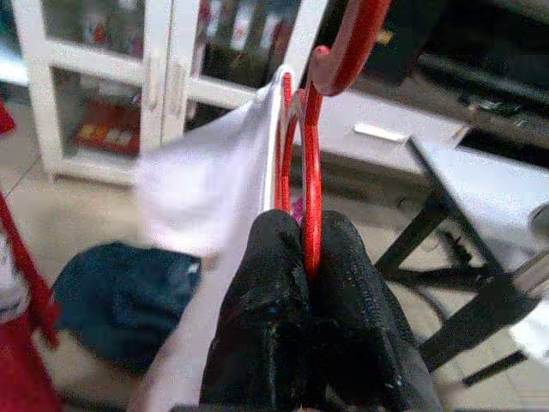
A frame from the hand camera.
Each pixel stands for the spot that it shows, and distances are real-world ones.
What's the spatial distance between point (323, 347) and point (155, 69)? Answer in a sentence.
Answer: It's about 93.9 cm.
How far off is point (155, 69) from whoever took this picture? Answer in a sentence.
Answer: I'd say 87.2 cm.
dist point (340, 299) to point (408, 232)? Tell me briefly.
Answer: Around 60.4 cm.
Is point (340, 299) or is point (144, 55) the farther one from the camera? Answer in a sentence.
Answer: It would be point (144, 55).
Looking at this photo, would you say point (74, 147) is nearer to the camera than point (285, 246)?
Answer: no
